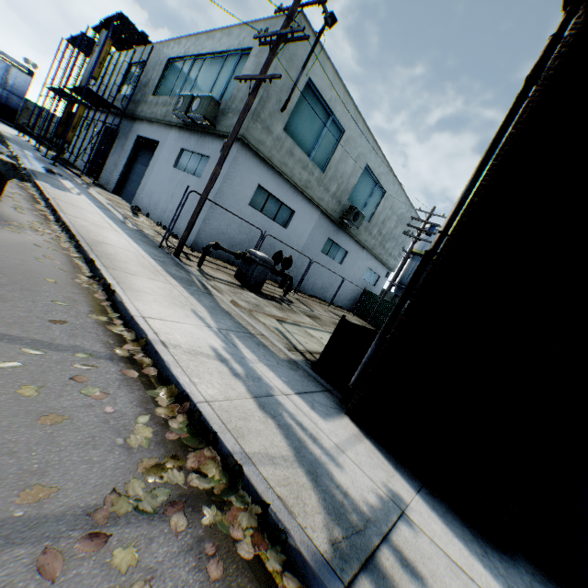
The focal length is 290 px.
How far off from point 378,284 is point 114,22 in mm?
24465

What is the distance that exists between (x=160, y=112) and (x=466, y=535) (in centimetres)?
2086

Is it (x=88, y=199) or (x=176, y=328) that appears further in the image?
(x=88, y=199)

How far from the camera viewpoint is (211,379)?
139 inches

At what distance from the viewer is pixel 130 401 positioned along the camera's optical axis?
2.82 m

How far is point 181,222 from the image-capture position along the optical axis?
42.8 ft

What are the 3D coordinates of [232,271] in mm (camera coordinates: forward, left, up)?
(12906, 2682, 988)

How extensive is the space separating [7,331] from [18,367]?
24.4 inches

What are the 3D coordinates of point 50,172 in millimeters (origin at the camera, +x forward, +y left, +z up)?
(13508, 11165, 5593)

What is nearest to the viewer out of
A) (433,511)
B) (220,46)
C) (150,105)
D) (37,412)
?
(37,412)

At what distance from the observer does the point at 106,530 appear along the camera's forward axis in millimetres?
1742

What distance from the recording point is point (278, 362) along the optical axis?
521cm

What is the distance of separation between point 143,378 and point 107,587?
1.96 meters

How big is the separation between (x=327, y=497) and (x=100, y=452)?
1.91m

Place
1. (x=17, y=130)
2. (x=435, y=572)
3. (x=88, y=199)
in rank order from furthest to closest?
(x=17, y=130) → (x=88, y=199) → (x=435, y=572)

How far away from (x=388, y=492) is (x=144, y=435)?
2.56 meters

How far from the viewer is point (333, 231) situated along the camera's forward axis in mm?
18375

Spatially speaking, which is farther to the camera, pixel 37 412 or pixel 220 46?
pixel 220 46

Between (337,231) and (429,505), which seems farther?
(337,231)

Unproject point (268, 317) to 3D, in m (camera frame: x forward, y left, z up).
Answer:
(8.09, 0.69, -0.64)

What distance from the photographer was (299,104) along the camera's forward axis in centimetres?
1291

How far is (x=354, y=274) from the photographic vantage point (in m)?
22.4

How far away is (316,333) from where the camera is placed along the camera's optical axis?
938 cm
